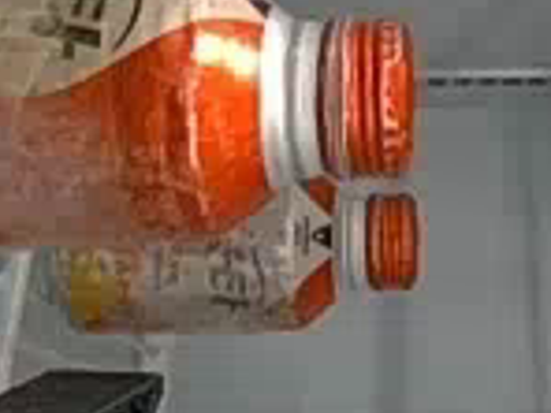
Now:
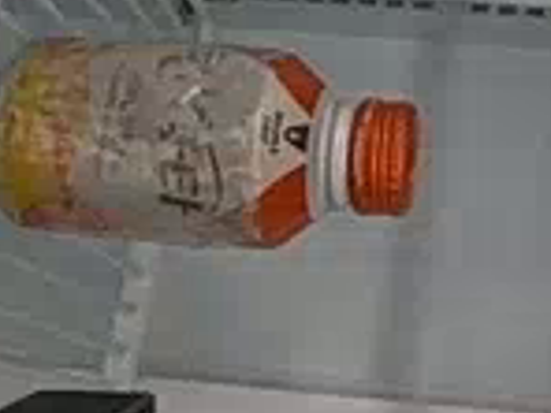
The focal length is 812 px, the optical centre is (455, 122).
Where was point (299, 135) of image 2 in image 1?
[324, 234]
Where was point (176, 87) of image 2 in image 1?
hidden
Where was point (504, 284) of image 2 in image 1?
[482, 324]
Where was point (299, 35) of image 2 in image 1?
hidden
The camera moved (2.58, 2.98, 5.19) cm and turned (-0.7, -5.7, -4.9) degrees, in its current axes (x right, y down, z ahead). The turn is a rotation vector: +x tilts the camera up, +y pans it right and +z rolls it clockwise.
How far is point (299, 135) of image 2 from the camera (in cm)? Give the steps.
Same point in image 1: (324, 234)
Lens distortion: small
Without the rotation = (324, 234) rotated by (0.7, 5.7, 4.9) degrees = (397, 215)
Shift in x = 397 - 299 = 98 px
Pixels from centre = 397 - 455 = -58 px
Depth = (focal length * move right - pixels from centre * move ahead) / shift = (812 * 2.58 - (-58) * 5.19) / 98 = (2094.96 - (-301.02)) / 98 = 2395.98 / 98 = 24.4 cm
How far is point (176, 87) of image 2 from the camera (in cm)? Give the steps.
Same point in image 1: hidden, so can't triangulate
Depth by eye ≈ 24.3 cm
